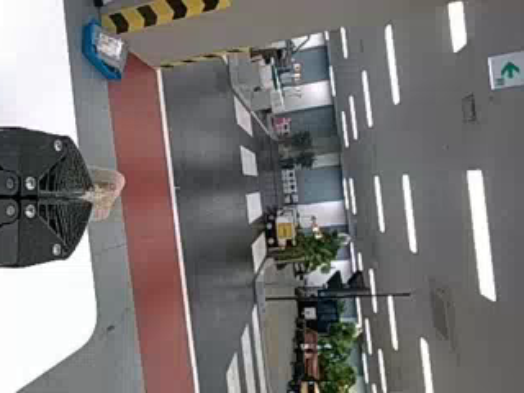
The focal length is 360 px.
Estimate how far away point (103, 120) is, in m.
2.119
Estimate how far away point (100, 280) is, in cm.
187.8
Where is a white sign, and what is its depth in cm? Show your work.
Pixel: (511, 64)
Endpoints: (507, 55), (512, 85)
Span in pixels = √((512 - 507)² + (85 - 55)²) = 30 px
True span ≈ 21.0 cm
Depth = focal length · true span / span in pixels = 360 · 21.0 / 30 = 252.0 cm
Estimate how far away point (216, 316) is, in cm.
393.5
